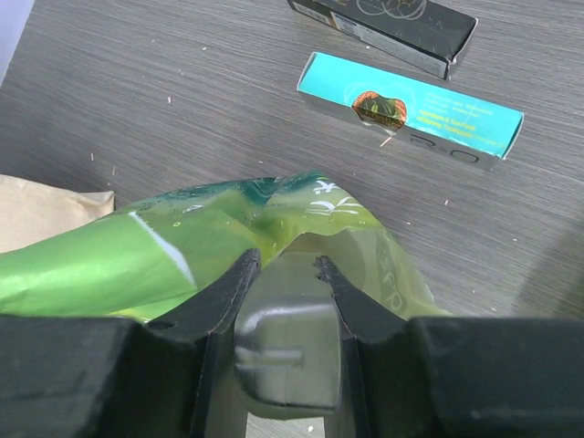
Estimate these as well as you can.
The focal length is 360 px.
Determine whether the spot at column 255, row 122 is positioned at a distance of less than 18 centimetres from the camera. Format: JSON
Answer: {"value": false}
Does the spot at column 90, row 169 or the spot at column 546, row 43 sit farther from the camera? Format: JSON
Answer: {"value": "spot at column 90, row 169"}
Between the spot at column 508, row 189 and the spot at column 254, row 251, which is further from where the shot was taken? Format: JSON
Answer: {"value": "spot at column 508, row 189"}
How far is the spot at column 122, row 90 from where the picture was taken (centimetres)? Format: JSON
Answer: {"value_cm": 44.7}
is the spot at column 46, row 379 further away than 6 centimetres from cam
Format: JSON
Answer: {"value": false}
